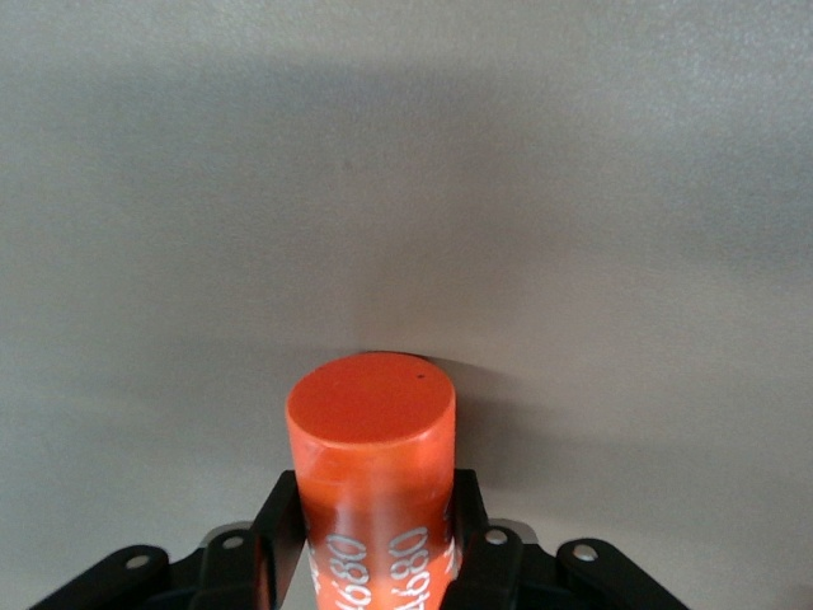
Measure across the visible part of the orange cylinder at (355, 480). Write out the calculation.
Physical span ≈ 4.1 cm
Opposite edges: (298, 481), (453, 480)
Span in pixels = √((453 - 298)² + (481 - 480)²) = 155 px
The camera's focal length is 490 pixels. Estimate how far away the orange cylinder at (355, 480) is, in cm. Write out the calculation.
Depth = focal length · physical span / span in pixels = 490 · 4.1 / 155 = 13.0 cm
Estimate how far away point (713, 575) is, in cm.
16.3
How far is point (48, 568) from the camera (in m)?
0.237
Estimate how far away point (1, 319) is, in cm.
17.5
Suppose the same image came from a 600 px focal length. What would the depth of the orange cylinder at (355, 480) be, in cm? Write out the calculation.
Depth = focal length · physical span / span in pixels = 600 · 4.1 / 155 = 15.9 cm
